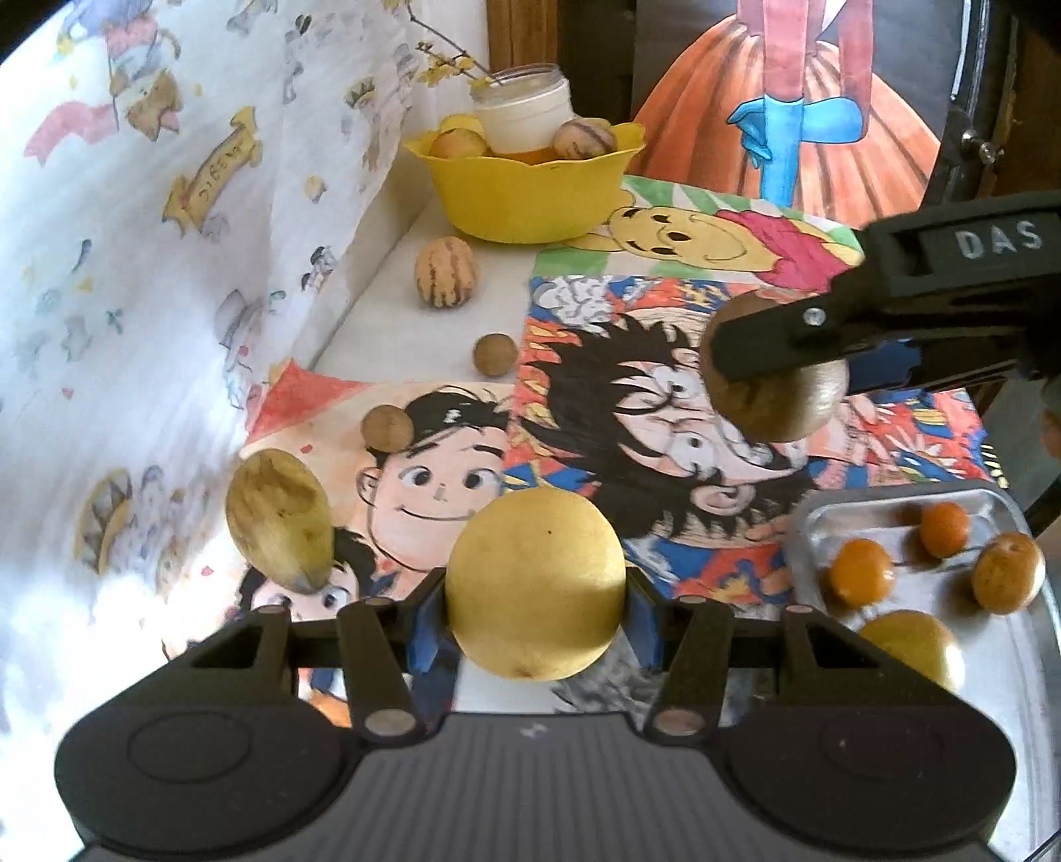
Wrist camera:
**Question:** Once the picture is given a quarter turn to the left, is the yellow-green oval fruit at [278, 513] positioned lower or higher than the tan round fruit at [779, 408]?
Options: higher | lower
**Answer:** lower

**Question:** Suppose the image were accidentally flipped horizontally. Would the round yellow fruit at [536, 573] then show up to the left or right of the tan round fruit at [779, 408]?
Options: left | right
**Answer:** right

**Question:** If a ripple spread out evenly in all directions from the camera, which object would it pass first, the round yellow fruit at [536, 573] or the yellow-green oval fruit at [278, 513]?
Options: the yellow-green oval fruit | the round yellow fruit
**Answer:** the round yellow fruit

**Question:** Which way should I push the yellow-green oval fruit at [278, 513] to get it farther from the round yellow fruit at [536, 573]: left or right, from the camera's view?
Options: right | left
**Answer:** left

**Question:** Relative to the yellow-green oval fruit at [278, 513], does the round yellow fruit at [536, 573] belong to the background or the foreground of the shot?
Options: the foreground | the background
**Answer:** the foreground

